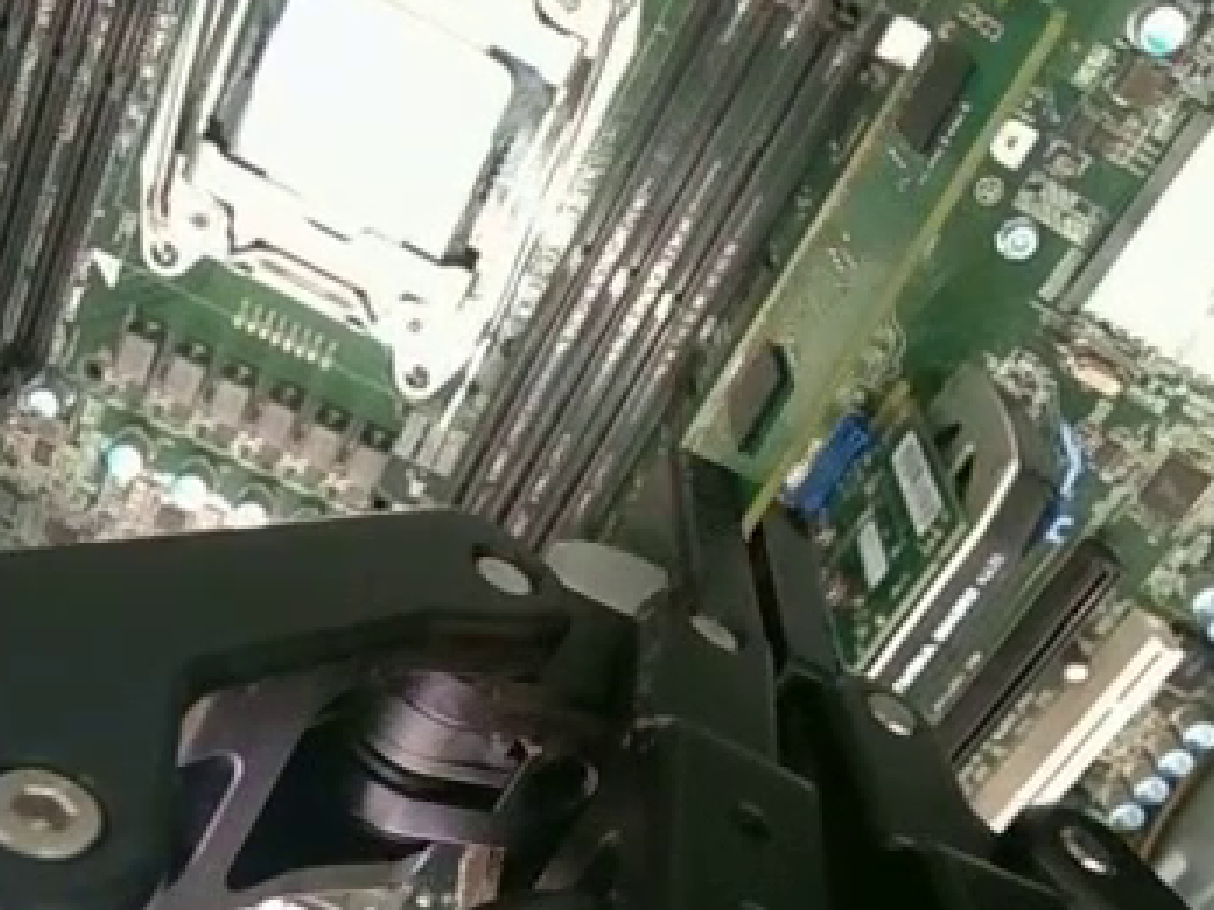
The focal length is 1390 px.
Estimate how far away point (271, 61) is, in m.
0.25
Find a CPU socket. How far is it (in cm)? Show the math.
Location: (397, 68)
Endpoints: (191, 24), (580, 181)
Span in pixels = √((580 - 191)² + (181 - 24)²) = 419 px
Physical span ≈ 7.7 cm
Distance = focal length · physical span / span in pixels = 1390 · 7.7 / 419 = 25.5 cm
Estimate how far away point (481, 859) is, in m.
0.11
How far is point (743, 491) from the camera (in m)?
0.16
